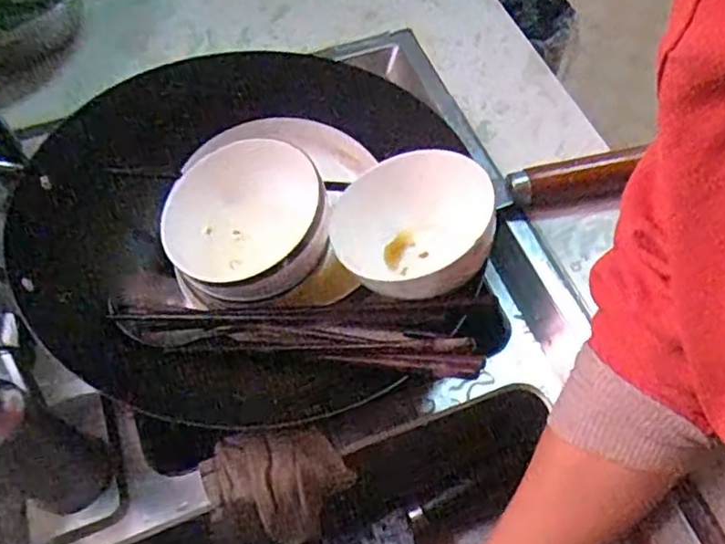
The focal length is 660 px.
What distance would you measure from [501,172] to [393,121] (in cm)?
10.1

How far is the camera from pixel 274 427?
46.2 cm

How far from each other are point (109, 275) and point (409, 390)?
0.238 m

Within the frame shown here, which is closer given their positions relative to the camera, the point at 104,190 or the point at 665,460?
the point at 665,460

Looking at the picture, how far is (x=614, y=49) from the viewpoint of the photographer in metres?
1.752

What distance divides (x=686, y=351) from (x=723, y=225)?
0.078 metres

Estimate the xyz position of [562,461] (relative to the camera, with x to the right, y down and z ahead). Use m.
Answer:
(0.115, 0.109, 0.372)

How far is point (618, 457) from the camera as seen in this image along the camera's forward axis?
35.3 cm

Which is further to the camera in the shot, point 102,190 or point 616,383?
point 102,190

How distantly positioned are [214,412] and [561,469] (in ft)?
0.782

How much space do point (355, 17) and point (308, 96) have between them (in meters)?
0.153

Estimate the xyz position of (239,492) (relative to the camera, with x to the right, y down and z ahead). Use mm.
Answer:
(-79, 144, 444)

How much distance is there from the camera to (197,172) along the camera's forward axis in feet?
1.608

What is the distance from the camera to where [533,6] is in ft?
4.461

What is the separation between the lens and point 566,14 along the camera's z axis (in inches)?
53.97

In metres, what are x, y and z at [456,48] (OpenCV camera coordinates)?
(0.091, -0.216, 0.629)

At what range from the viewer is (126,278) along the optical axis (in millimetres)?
517

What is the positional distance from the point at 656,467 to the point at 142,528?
316 mm

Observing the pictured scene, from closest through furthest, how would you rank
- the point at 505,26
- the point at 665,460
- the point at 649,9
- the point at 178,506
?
the point at 665,460, the point at 178,506, the point at 505,26, the point at 649,9

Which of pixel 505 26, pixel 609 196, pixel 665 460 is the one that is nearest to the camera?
pixel 665 460

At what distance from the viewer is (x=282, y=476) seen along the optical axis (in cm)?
44.6

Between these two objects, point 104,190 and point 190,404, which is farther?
point 104,190

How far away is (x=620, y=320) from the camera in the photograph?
1.098 feet
